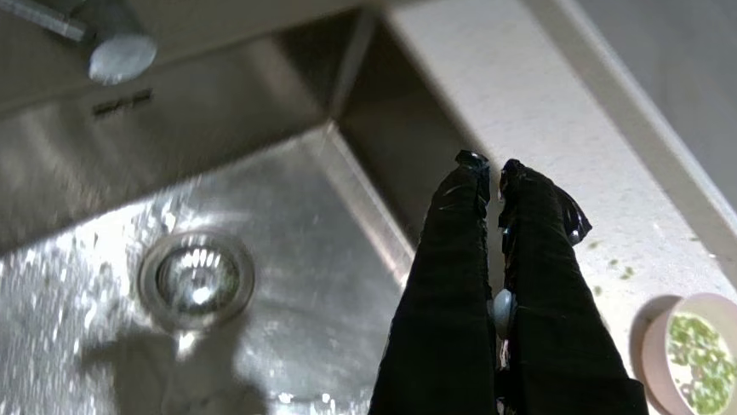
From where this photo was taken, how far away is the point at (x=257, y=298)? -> 64.5 centimetres
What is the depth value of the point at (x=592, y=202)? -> 54.4 centimetres
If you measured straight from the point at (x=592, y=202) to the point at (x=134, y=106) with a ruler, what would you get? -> 43.7 centimetres
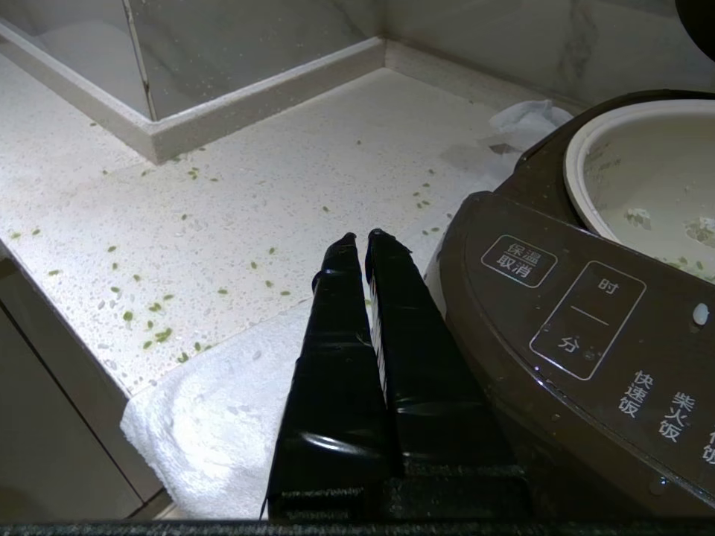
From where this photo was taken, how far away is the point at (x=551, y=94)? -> 63.8 centimetres
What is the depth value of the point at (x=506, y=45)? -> 64.9 centimetres
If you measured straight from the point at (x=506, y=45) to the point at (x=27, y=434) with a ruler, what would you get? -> 83.6 centimetres
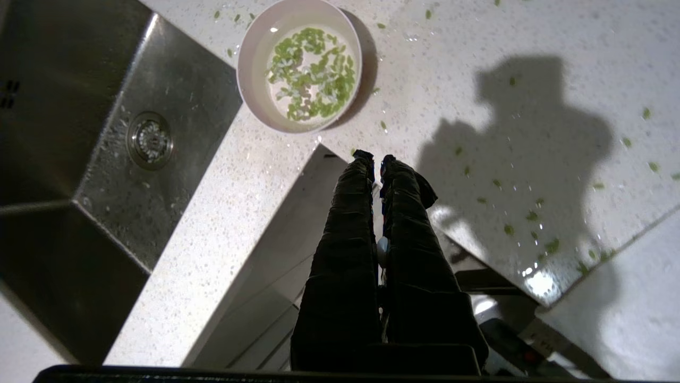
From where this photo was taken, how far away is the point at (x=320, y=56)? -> 33.8 centimetres
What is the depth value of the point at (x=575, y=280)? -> 30.2 centimetres
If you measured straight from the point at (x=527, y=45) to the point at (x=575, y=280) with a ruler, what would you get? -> 20.9 centimetres
